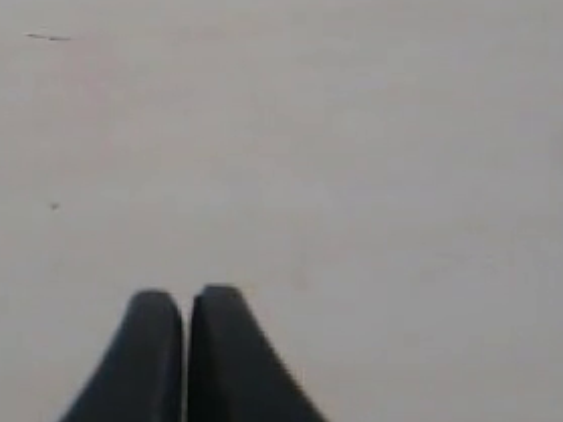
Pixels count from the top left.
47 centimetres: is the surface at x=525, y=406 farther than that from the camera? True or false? False
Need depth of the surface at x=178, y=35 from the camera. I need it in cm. 45.5 centimetres or so.
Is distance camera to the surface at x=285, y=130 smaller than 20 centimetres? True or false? False
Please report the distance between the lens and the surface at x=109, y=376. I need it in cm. It's about 9.5 centimetres away.
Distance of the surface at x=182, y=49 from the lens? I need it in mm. About 447 millimetres.
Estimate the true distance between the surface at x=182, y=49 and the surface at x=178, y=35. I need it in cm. Close to 1.2 centimetres.
